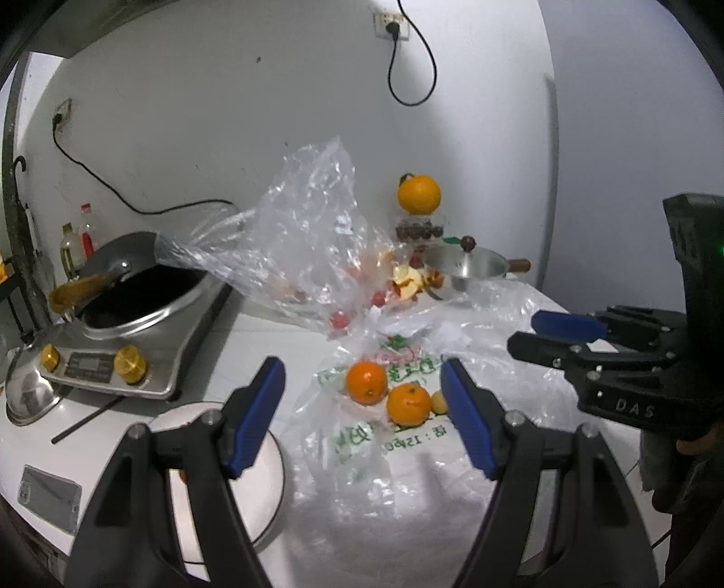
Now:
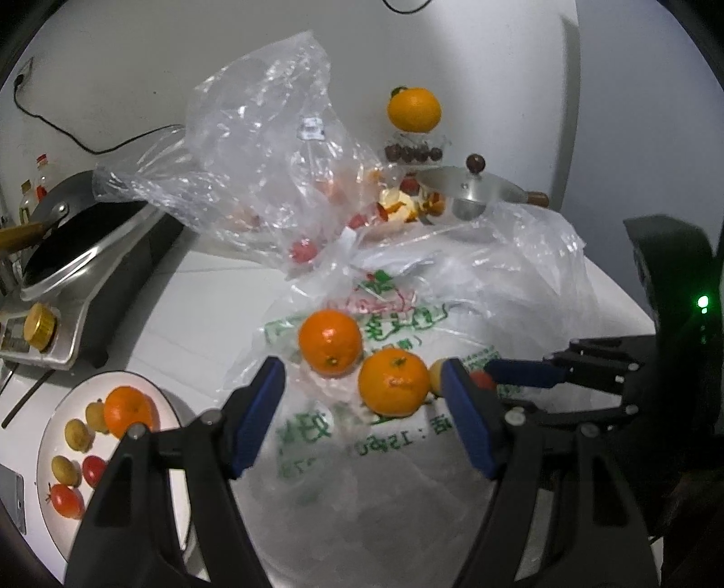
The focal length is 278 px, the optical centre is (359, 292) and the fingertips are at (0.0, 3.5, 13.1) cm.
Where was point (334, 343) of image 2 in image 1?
[371, 381]
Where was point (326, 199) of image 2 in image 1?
[355, 282]
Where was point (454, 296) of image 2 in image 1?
[449, 349]
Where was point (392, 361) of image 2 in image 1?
[407, 390]
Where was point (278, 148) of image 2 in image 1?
[319, 241]
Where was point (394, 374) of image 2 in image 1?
[408, 397]
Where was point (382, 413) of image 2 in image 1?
[401, 423]
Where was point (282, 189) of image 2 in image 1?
[322, 272]
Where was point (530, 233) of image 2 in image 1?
[502, 300]
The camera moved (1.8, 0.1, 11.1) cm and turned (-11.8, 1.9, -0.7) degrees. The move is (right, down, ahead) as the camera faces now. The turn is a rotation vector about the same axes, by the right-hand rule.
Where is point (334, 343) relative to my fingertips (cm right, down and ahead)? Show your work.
Match in image 1: (371, 381)
Lens distortion: small
Corrected for the turn = (371, 381) rotated by (11.8, -1.9, 0.7) degrees = (361, 321)
Parallax in x = 361 - 334 = 27 px
Pixels from centre = 361 - 359 = 2 px
Depth = (focal length · move right - pixels from centre · move ahead) / parallax = (278 · 1.8 - 2 · 11.1) / 27 = (500.4 - 22.2) / 27 = 478.2 / 27 = 17.7 cm
Right of the camera ≈ -1.7 cm
Down from the camera ≈ 3.4 cm
From the fingertips = (right, down, depth) - fingertips = (-1.7, 3.4, 17.7) - (0.0, 3.5, 13.1) = (-1.7, -0.1, 4.6) cm
If I closed now, would that point be between the fingertips? no
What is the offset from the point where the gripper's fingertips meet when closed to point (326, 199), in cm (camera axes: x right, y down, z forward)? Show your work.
Match in image 1: (355, 282)
Lens distortion: too large to triangulate
Depth by eye ≈ 28.4 cm
Right of the camera ≈ -3.6 cm
Down from the camera ≈ -9.9 cm
From the fingertips = (right, down, depth) - fingertips = (-3.6, -9.9, 28.4) - (0.0, 3.5, 13.1) = (-3.6, -13.4, 15.3) cm
If I closed now, would that point be between the fingertips? no
